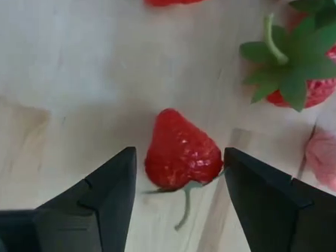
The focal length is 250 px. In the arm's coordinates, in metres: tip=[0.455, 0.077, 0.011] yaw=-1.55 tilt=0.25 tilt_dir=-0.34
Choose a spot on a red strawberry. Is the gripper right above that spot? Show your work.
Red strawberry: pixel (182, 152)
Spot straight below the gripper: (186, 158)
Error right in the image ~ -0.005 m
Error up in the image ~ 0.007 m
Image right, in the arm's axes = (cos(yaw), sin(yaw)) = (cos(-1.55), sin(-1.55)) = (0.021, -1.000)
Image up, in the arm's axes = (-sin(yaw), cos(yaw)) = (1.000, 0.021)
Move = error right * image right + error up * image up = -0.005 * (0.021, -1.000) + 0.007 * (1.000, 0.021) = (0.007, 0.005) m
Target = tip + move = (0.455, 0.077) + (0.007, 0.005) = (0.462, 0.082) m
Length of the move = sqrt(0.007**2 + 0.005**2) = 0.009 m
Lined up (within 0.02 m)? 0.009 < 0.02, so yes
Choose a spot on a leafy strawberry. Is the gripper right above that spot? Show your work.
Leafy strawberry: pixel (303, 79)
Spot straight below the gripper: (186, 158)
Error right in the image ~ 0.046 m
Error up in the image ~ 0.035 m
Image right, in the arm's axes = (cos(yaw), sin(yaw)) = (cos(-1.55), sin(-1.55)) = (0.021, -1.000)
Image up, in the arm's axes = (-sin(yaw), cos(yaw)) = (1.000, 0.021)
Move = error right * image right + error up * image up = 0.046 * (0.021, -1.000) + 0.035 * (1.000, 0.021) = (0.036, -0.045) m
Target = tip + move = (0.455, 0.077) + (0.036, -0.045) = (0.491, 0.032) m
Length of the move = sqrt(0.036**2 + (-0.045)**2) = 0.058 m
Lined up (within 0.02 m)? 0.058 >= 0.02, so no
